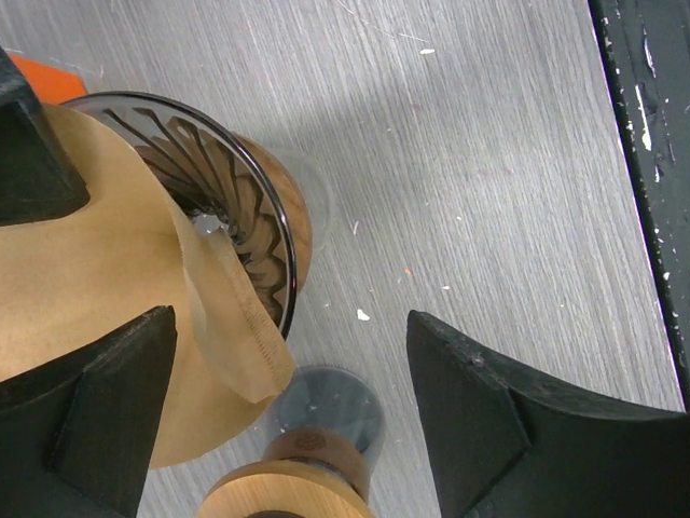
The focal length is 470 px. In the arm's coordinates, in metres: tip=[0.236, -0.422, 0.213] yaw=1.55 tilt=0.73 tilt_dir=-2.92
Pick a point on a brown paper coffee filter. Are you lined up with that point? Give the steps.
Brown paper coffee filter: at (39, 285)
Spot straight below the gripper: (289, 317)
Error right in the picture ≈ -0.082 m
Error up in the picture ≈ 0.009 m
Picture right, in the arm's axes = (cos(yaw), sin(yaw)) = (cos(1.55), sin(1.55)) = (0.021, 1.000)
Picture up, in the arm's axes = (-sin(yaw), cos(yaw)) = (-1.000, 0.021)
Move = error right · picture right + error up · picture up = -0.082 · (0.021, 1.000) + 0.009 · (-1.000, 0.021) = (-0.011, -0.082) m
New position = tip + move = (0.236, -0.422) + (-0.011, -0.082) = (0.225, -0.504) m
Distance to move = √((-0.011)² + (-0.082)²) = 0.083 m
Lined up (within 0.02 m)? 0.083 ≥ 0.02, so no
